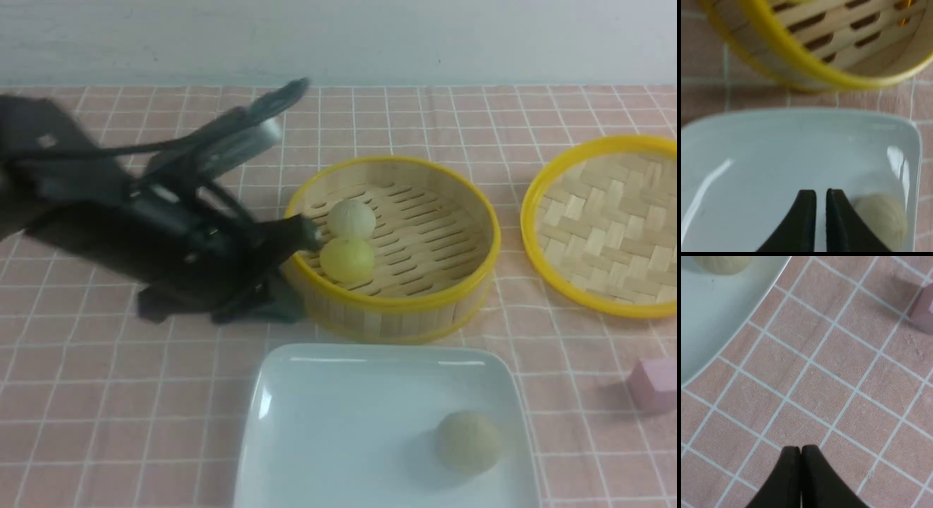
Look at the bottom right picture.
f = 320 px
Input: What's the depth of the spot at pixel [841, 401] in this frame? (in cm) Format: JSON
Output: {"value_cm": 28.5}
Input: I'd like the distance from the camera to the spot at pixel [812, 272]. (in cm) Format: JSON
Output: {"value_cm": 28.9}
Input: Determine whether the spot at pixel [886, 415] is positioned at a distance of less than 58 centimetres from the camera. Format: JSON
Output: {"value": true}
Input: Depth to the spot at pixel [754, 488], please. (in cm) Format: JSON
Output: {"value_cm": 27.3}
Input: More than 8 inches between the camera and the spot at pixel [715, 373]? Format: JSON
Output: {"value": true}
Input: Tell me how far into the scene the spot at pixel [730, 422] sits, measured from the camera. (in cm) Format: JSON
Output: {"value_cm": 27.4}
